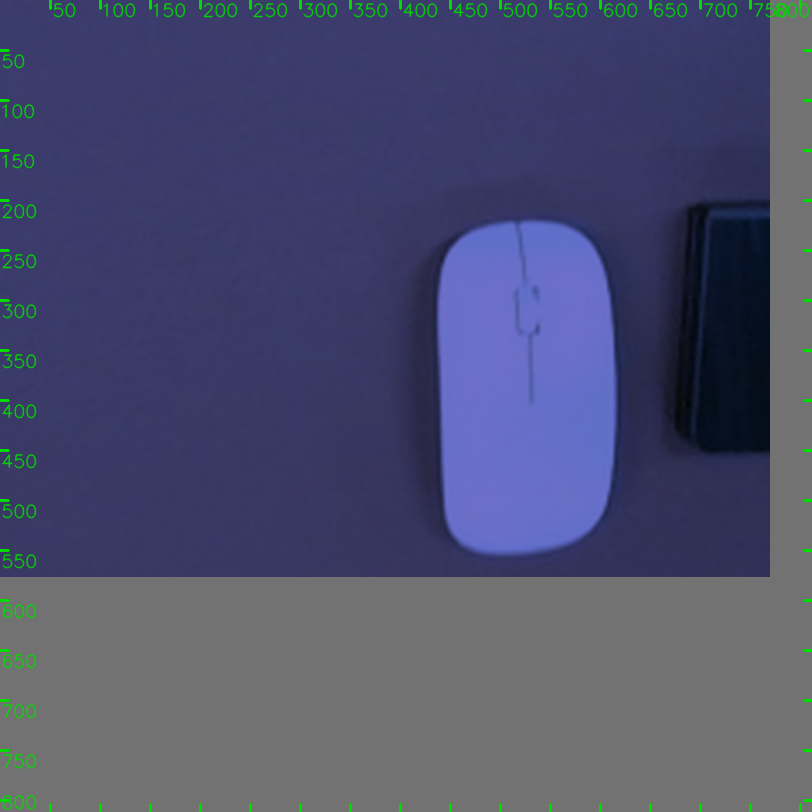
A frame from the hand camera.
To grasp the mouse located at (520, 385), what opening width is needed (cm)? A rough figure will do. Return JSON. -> {"estimate_cm": 6}
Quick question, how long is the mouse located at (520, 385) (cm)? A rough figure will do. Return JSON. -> {"estimate_cm": 11}
